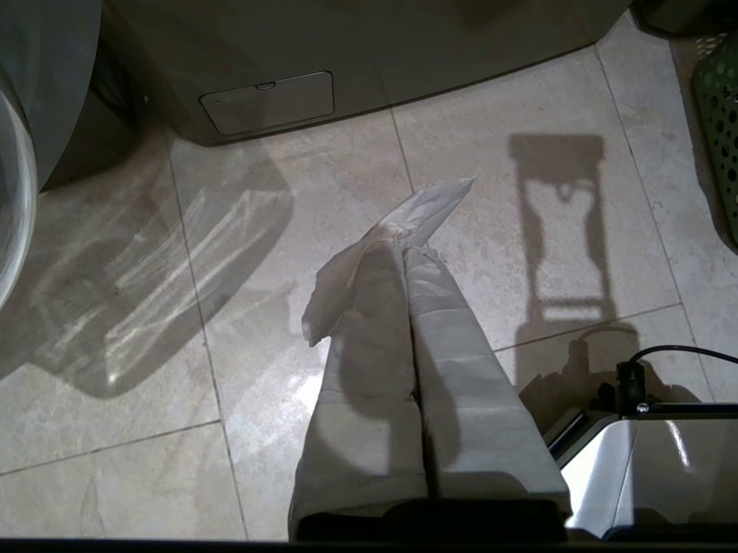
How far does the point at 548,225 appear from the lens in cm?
74.5

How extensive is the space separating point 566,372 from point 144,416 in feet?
1.957

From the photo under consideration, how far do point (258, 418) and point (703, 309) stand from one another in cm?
66.1

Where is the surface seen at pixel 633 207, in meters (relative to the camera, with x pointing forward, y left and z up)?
(0.754, -0.394, 0.103)

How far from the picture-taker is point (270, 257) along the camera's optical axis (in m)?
0.721

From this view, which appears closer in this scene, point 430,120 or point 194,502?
point 194,502

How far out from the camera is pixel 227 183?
73.5 centimetres

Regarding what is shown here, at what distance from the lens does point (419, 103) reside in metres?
0.767

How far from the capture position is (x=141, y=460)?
26.33 inches

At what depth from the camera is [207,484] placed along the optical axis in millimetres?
668

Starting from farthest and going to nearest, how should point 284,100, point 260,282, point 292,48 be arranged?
point 260,282
point 284,100
point 292,48

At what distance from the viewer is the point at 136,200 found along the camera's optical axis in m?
0.725

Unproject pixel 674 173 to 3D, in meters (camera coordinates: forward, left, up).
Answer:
(0.765, -0.463, 0.156)

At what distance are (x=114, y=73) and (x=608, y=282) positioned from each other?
0.739 m

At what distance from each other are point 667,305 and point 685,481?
13.87 inches

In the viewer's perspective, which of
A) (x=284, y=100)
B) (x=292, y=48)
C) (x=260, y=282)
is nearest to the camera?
(x=292, y=48)

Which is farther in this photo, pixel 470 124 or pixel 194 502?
pixel 470 124

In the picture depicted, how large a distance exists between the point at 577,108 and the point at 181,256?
64.0 cm

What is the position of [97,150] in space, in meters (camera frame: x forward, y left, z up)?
(0.669, 0.374, 0.173)

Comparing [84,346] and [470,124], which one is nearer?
[84,346]

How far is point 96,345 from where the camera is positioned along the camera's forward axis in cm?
69.0

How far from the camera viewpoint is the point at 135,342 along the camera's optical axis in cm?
69.3

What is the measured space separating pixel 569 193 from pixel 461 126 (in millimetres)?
191
